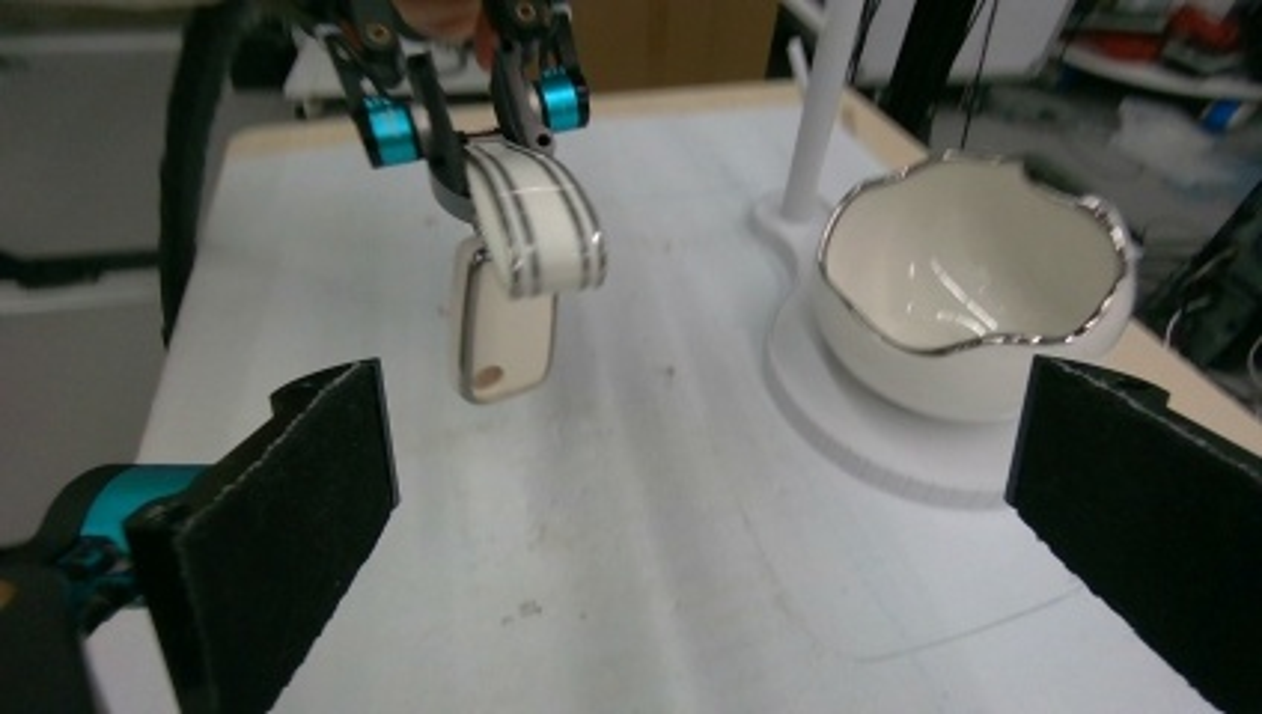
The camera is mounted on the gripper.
Width of the white bowl please. Answer: Approximately 0.13 m.
For this image, determine the depth of the white bowl. Answer: Its depth is about 0.34 m.
